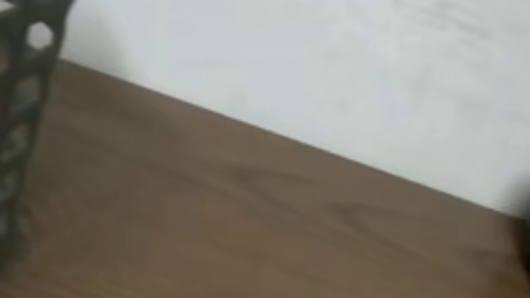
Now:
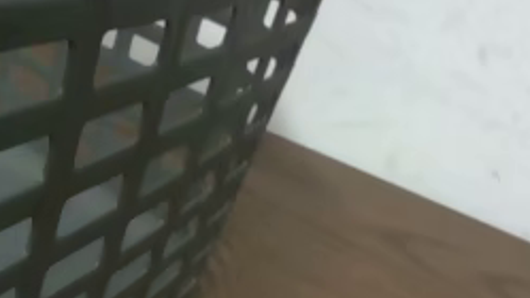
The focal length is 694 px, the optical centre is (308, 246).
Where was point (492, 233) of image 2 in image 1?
[343, 163]
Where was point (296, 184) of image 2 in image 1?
[137, 126]
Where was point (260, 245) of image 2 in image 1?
[95, 191]
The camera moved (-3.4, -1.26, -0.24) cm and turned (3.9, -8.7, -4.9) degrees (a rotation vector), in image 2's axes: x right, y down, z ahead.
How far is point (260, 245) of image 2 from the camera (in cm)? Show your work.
In image 1: (95, 191)
Lens distortion: small
With the camera's turn undone = (95, 191) rotated by (-3.9, 8.7, 4.9) degrees = (210, 227)
Parallax in x = 210 - 260 = -50 px
Pixels from centre = 210 - 308 = -98 px
Depth = (focal length · move right - pixels from centre · move ahead) / parallax = (694 · (-3.4) - (-98) · (-0.24)) / (-50) = (-2359.6 - 23.52) / (-50) = -2383.12 / (-50) = 47.7 cm
